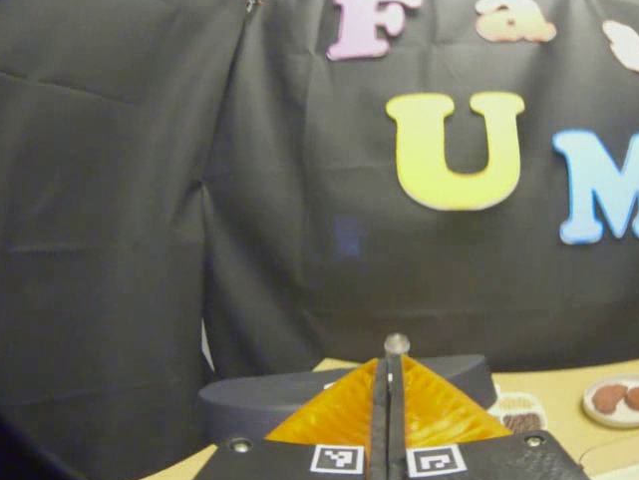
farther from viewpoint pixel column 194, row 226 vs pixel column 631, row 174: pixel column 194, row 226
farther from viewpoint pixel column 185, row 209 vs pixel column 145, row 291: pixel column 185, row 209
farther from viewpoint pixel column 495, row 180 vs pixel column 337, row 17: pixel column 337, row 17
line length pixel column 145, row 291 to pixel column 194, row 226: 27.1 cm
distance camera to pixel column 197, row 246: 90.1 cm
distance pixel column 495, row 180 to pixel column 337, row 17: 82.4 cm
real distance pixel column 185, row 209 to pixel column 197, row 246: 12.8 cm
